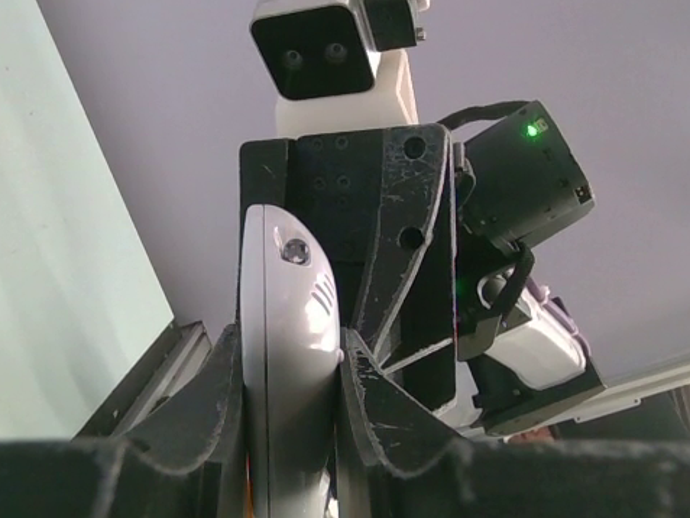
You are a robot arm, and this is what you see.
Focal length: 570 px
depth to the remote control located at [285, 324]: 10.4 cm
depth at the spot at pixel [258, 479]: 10.8 cm
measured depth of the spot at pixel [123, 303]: 64.3 cm
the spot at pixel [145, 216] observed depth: 80.1 cm
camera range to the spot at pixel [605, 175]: 78.1 cm
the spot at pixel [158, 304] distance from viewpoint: 74.2 cm
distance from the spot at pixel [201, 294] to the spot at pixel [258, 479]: 74.8 cm
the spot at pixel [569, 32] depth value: 73.8 cm
